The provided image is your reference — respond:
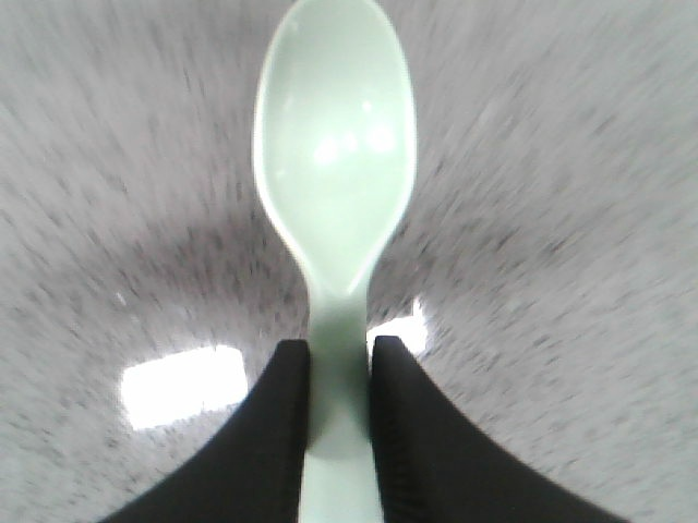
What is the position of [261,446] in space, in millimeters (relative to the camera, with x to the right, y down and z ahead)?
(-10, 29, 76)

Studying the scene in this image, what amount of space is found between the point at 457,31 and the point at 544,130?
51 mm

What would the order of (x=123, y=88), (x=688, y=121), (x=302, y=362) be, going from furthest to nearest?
(x=688, y=121)
(x=123, y=88)
(x=302, y=362)

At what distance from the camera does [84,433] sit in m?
0.201

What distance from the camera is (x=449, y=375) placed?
213 millimetres

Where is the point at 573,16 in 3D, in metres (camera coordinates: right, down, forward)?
(0.092, -0.086, 0.211)

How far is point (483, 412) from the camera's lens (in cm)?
21.5

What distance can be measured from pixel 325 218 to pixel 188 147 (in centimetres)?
8.7

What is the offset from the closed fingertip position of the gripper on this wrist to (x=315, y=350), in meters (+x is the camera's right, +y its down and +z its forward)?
(-0.005, -0.005, 0.001)

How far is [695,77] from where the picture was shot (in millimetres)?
217

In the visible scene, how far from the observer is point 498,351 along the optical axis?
21.4cm

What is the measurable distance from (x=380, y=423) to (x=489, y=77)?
0.503 ft

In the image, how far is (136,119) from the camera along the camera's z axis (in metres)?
0.198

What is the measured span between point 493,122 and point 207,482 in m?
0.180

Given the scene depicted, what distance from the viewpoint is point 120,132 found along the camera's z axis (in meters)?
0.198

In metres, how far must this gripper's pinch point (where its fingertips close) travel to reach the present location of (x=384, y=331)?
0.092

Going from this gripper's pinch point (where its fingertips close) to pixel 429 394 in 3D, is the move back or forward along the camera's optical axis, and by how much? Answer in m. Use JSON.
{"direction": "back", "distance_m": 0.029}

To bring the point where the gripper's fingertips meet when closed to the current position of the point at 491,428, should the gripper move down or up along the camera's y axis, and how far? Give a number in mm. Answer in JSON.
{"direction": "down", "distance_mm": 45}

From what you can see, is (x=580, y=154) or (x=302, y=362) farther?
(x=580, y=154)

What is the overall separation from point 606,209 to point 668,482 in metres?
0.115

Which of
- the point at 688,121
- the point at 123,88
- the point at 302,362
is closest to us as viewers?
the point at 302,362

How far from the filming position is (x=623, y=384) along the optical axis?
0.219 m

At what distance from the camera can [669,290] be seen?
0.219 m

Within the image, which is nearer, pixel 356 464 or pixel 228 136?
pixel 356 464

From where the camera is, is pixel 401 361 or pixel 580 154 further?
pixel 580 154

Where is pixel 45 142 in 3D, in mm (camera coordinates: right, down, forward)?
(-104, -35, 196)

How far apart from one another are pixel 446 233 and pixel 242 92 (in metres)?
0.094
